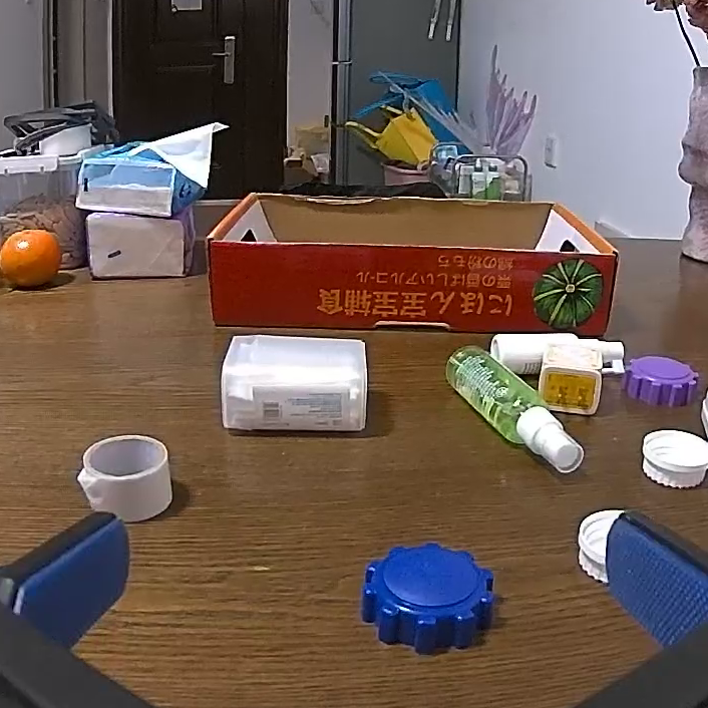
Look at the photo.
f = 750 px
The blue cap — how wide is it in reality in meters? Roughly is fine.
0.05 m.
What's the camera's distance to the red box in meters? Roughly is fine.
0.59 m.
